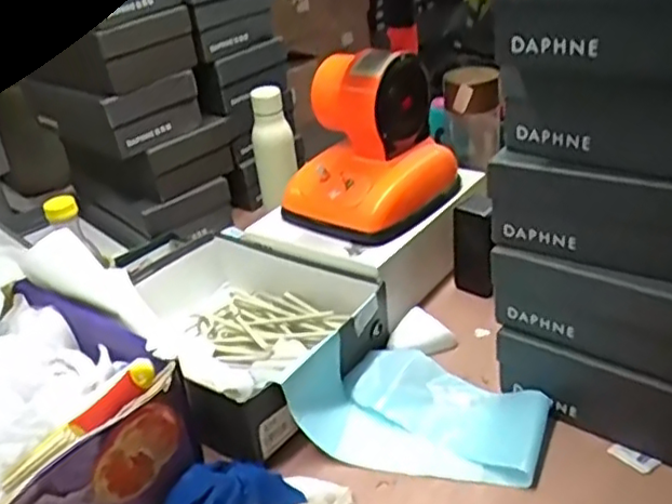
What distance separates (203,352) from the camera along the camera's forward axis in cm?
88.0

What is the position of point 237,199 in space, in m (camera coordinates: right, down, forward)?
(-0.174, -0.092, 1.244)

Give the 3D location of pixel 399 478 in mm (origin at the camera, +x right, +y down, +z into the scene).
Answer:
(63, 224, 701)

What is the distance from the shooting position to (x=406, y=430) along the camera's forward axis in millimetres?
758

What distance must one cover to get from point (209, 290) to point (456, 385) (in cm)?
39.7

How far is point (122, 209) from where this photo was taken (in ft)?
3.82

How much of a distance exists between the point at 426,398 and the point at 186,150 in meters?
0.57

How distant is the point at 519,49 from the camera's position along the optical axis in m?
0.58

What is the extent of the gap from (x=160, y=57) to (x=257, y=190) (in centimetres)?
27.1

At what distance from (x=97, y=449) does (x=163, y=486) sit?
0.332ft

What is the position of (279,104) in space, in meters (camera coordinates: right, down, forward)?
(-0.086, -0.223, 1.069)

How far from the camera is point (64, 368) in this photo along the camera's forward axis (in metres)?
0.73

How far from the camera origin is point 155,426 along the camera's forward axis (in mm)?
670

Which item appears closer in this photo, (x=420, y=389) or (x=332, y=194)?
(x=420, y=389)

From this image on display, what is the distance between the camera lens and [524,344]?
29.06 inches

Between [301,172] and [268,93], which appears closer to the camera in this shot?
[301,172]

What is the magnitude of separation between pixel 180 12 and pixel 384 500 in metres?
0.74

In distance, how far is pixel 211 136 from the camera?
1.15 m

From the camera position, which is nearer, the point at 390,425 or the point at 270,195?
the point at 390,425

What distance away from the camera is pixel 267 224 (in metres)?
0.97

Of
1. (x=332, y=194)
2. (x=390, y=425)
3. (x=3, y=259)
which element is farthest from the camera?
(x=3, y=259)

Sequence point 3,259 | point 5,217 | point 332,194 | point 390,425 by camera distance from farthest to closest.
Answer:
point 5,217 > point 3,259 > point 332,194 > point 390,425

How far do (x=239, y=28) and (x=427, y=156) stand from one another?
39.7 cm
